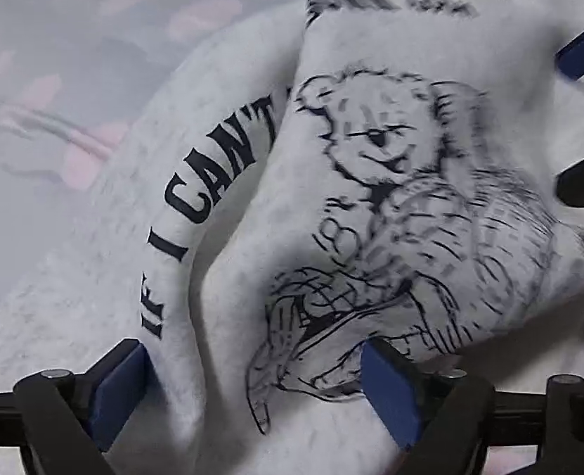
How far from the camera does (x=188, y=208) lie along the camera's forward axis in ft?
0.47

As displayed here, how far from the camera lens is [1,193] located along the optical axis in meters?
0.35

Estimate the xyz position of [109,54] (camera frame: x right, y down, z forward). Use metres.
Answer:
(-0.163, -0.164, 0.431)

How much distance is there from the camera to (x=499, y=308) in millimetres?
160

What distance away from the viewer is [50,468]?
0.215 feet

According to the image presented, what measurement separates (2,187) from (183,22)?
0.21 m

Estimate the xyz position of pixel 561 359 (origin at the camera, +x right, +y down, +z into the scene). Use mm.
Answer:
(114, 52, 197)

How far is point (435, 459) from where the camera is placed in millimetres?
72

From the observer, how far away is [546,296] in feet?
0.53

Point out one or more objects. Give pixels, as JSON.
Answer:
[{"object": "sweatshirt", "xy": [395, 193]}]

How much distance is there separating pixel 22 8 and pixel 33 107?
0.926 ft

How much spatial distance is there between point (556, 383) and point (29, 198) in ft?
1.13

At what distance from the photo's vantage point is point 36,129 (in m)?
0.39

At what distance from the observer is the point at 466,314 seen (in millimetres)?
160

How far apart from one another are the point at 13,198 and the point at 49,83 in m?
0.15
